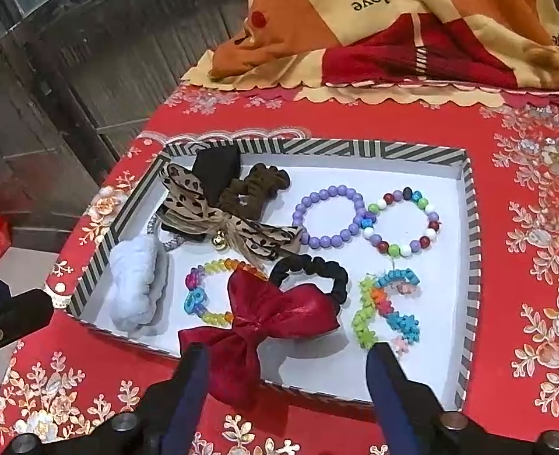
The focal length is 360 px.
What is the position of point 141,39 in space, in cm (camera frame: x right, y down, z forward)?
(-35.7, -49.9, 80.4)

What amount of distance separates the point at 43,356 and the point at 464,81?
609 mm

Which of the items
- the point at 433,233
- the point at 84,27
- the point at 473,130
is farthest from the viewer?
the point at 84,27

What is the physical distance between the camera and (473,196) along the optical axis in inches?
10.02

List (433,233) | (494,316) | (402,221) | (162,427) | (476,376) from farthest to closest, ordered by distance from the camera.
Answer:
1. (402,221)
2. (433,233)
3. (494,316)
4. (476,376)
5. (162,427)

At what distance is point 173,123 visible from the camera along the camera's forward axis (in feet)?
1.664

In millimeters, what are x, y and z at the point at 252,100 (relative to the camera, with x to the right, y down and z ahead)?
(-39, -184, 497)

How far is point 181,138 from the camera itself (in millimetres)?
480

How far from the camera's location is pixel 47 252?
1.734m

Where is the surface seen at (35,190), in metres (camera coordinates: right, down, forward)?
(-1.225, -0.214, 1.504)

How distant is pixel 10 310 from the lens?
0.122m

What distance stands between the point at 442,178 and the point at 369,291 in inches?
5.67

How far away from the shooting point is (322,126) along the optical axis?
1.359ft

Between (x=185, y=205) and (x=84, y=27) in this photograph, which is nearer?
(x=185, y=205)

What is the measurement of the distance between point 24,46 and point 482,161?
1.276 metres

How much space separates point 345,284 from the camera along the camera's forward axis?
26.3 cm

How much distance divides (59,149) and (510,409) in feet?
4.723

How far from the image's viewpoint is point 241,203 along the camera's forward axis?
0.345 m

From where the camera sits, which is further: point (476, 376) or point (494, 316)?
point (494, 316)

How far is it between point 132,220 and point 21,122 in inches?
45.04

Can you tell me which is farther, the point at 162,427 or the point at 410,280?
the point at 410,280

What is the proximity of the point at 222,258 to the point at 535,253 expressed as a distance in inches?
10.92

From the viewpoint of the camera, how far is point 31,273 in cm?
167.0
